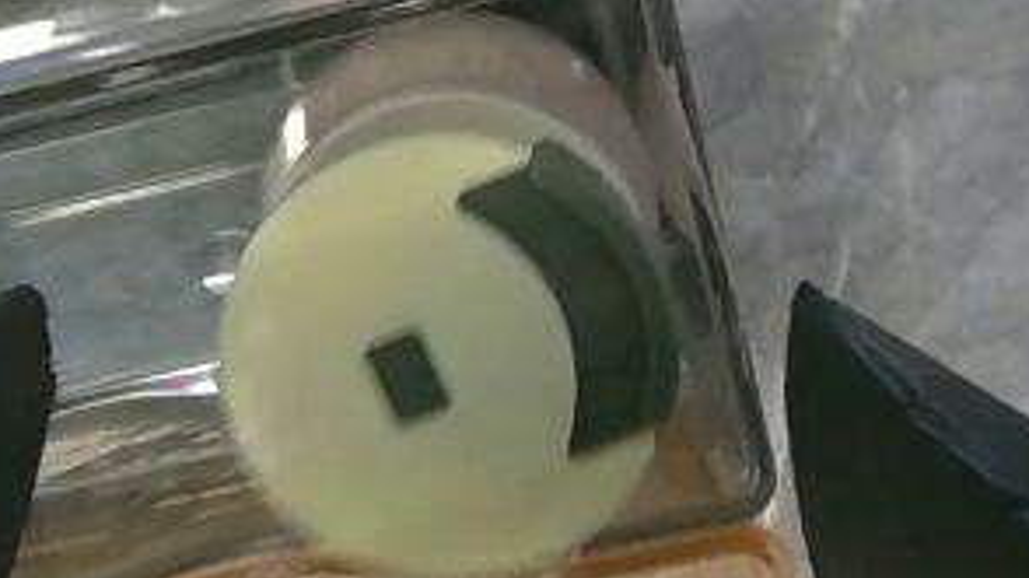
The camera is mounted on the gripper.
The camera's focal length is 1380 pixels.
Q: How wide does the hand have to open to take the pale-yellow jar lid? Tell me briefly.
A: Maybe 4.6 centimeters.
